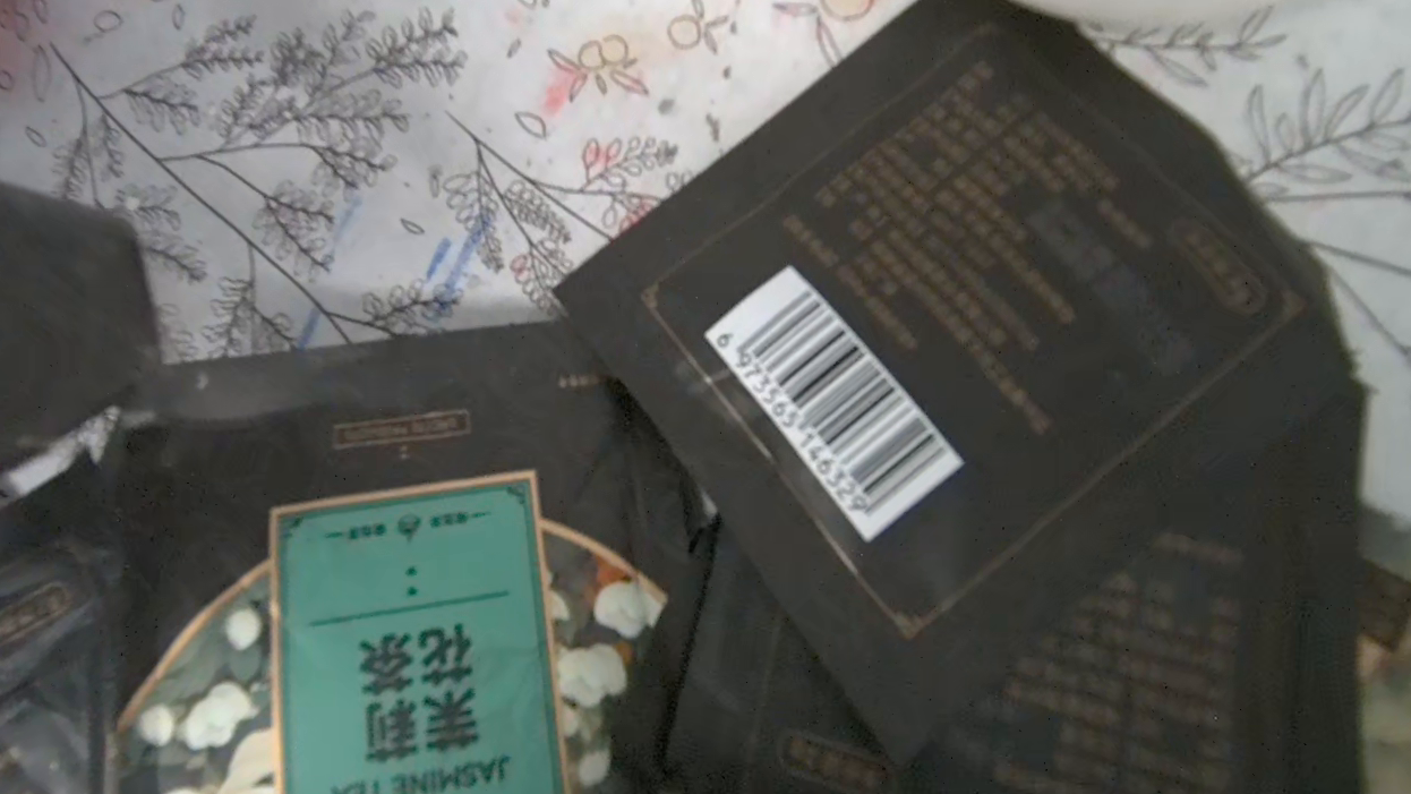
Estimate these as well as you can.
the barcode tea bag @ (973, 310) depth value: 10.5 cm
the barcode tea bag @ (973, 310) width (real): 8.4 cm
